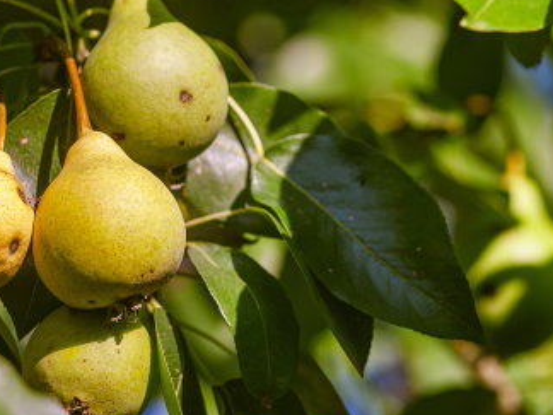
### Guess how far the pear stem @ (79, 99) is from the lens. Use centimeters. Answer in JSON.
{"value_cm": 57.9}

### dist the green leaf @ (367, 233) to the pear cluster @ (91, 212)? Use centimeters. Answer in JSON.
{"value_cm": 11.8}

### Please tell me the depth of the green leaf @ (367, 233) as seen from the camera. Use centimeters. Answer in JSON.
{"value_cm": 60.1}

